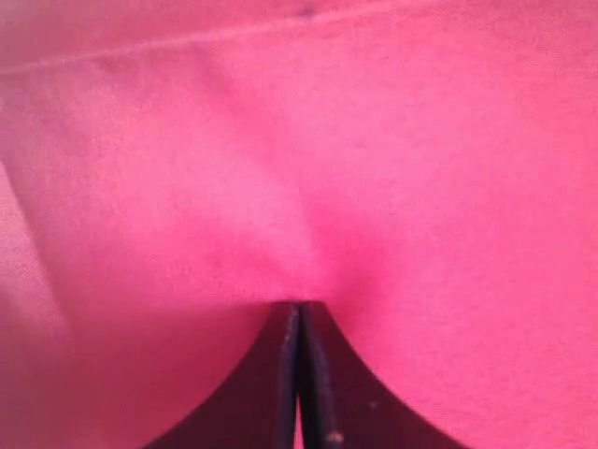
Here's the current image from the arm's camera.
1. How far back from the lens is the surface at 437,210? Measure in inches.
4.2 in
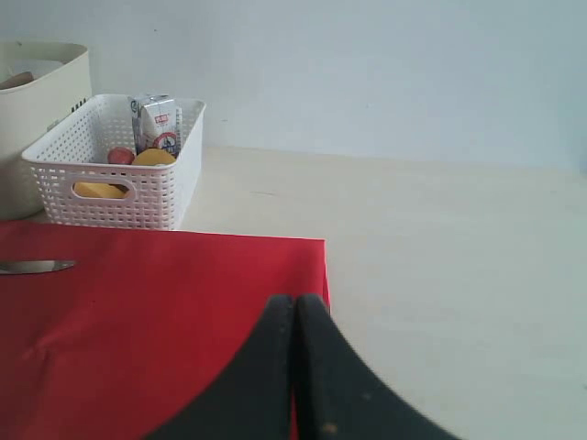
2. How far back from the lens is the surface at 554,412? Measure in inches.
12.8 in
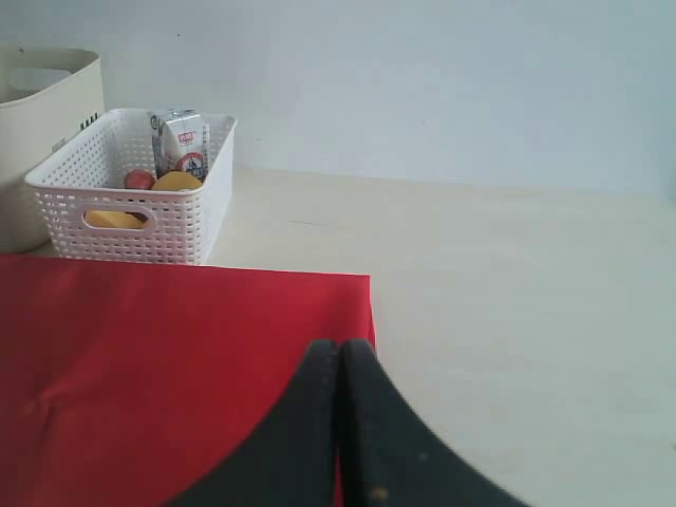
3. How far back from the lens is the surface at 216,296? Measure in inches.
17.1 in
